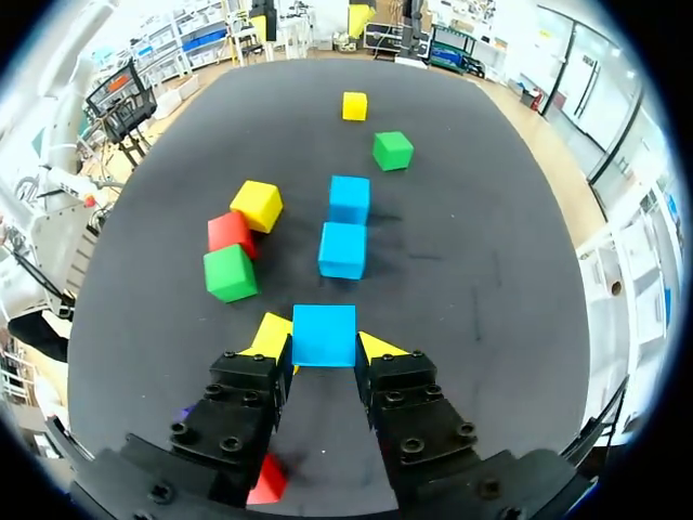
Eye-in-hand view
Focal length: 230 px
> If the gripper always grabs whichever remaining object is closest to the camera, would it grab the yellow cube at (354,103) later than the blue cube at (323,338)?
yes
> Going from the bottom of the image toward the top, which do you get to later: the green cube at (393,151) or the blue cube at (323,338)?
the green cube
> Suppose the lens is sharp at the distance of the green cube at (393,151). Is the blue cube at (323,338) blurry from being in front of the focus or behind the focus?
in front of the focus
